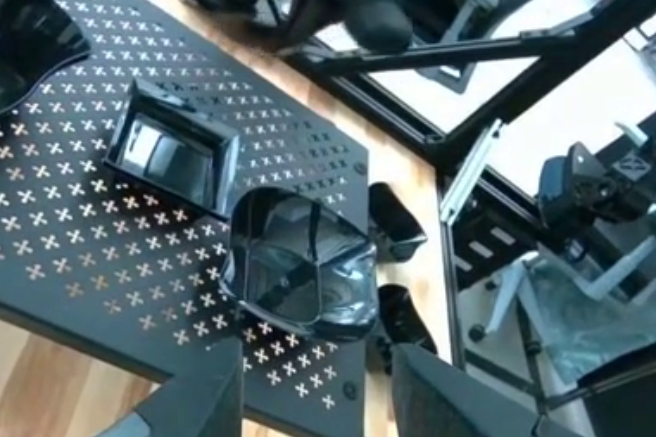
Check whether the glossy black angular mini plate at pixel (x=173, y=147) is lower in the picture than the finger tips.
no

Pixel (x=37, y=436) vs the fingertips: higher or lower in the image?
lower

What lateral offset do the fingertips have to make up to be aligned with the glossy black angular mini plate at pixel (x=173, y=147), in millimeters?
63 millimeters left

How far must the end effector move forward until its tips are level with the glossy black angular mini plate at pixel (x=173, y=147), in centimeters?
18.9 centimeters

